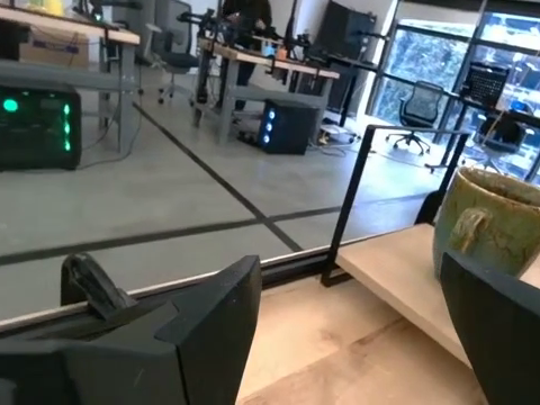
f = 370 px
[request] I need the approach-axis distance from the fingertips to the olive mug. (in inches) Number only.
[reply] 7.5
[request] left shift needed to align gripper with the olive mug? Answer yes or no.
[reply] no
